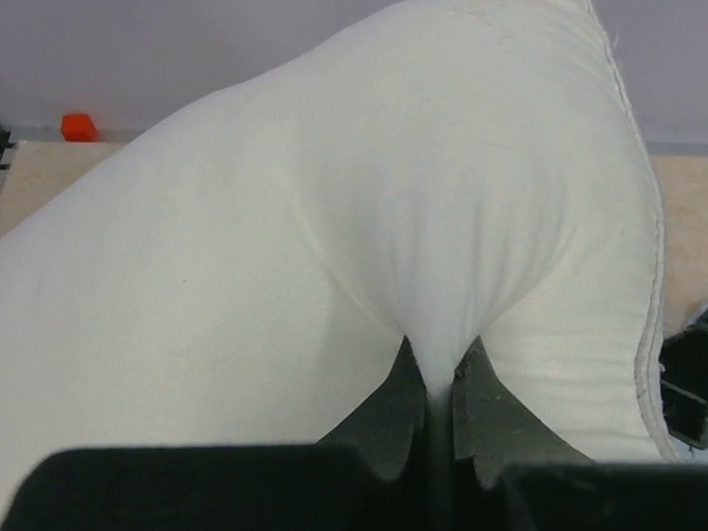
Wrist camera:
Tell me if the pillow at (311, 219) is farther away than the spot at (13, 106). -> nope
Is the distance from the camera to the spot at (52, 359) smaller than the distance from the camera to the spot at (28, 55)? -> yep
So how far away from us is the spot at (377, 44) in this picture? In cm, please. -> around 20cm
